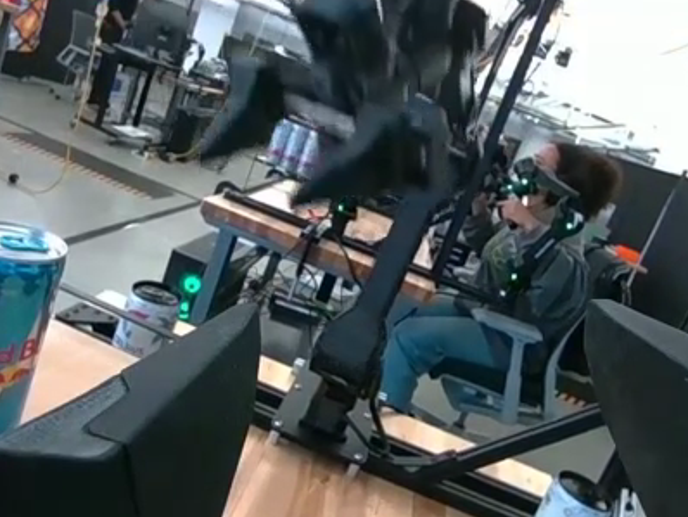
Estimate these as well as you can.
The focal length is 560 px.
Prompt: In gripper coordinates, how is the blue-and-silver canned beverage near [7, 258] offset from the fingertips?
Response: left: 18.3 centimeters / down: 4.6 centimeters / forward: 14.8 centimeters

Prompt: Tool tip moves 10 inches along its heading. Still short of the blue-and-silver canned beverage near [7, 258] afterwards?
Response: no

